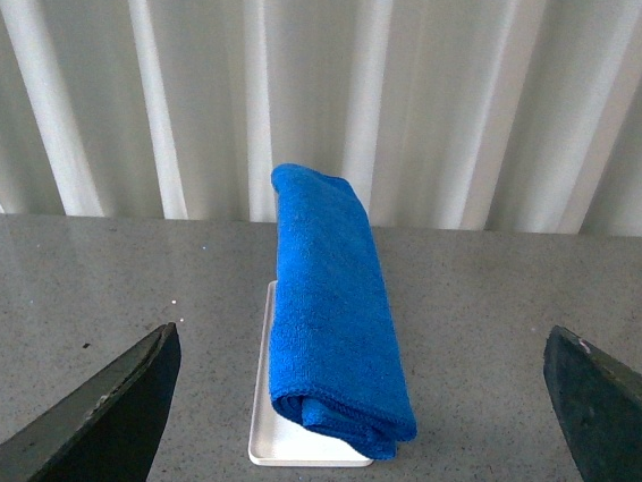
Estimate the true distance between point (78,129) and point (210,58). Use mm.
218
Can you tell how far point (579,140) is from the camera? Use mm.
649
Point (161,170): more than 1000 millimetres from the lens or not? Write 1 for yes and 0 for no.
0
does point (210,58) sit closer to the lens than point (247,345) does
Write 1 for yes and 0 for no.
0
Is point (78,129) less than 2000 millimetres out from the lens? Write 1 for yes and 0 for no.
1
Can you tell how far point (277,79) is from the camera? Use mm.
607
What's the z-distance of point (179,328) from the camera? Use mm.
505
Between point (247,345) and point (579,140), what's the distance? Use mm.
542
